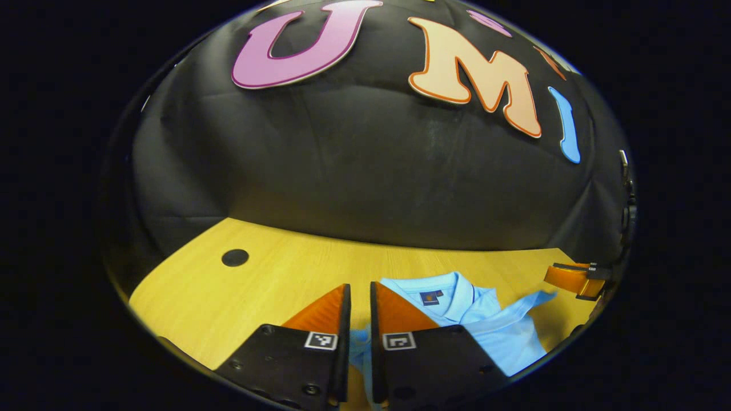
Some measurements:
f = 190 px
Query: From the camera, how far is the wooden table at pixel 274,285? Roughly is fine.
Result: About 20 cm from the camera.
Query: Distance between the point at 374,81 and the wooden table at pixel 274,285 please
Roughly is fine.
Result: That's roughly 36 cm.
Query: Tell me the distance from the viewpoint to the point at 374,81. Roughly is fine.
Result: Estimated at 21 cm.
Query: how far between the point at 441,165 and the point at 509,146
Roughly is fine.
Result: Estimated: 15 cm.
Query: Camera-to-point at 285,320 range? Roughly is fine.
Result: About 15 cm from the camera.
Query: Please tell me whether the point at 509,146 or the point at 413,315 is farther from the camera.
Result: The point at 509,146 is the farther one.
Query: Compute the depth of the point at 432,287 in camera coordinates. Roughly is fine.
Result: 24 cm, roughly.
Query: What's the range from the camera to the point at 317,157? Roughly is fine.
Result: That's 26 cm.
